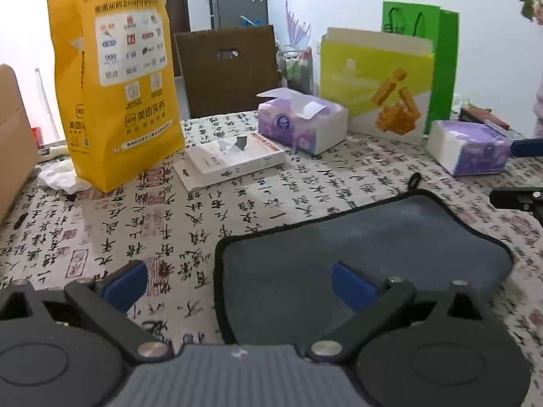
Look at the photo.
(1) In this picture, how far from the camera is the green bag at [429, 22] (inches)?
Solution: 16.9 in
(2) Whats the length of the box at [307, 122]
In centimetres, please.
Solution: 16.5 cm
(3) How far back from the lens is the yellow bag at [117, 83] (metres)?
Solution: 0.350 m
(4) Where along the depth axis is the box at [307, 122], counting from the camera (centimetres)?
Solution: 45.1 cm
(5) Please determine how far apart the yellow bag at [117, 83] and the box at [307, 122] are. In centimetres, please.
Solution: 28.7 cm
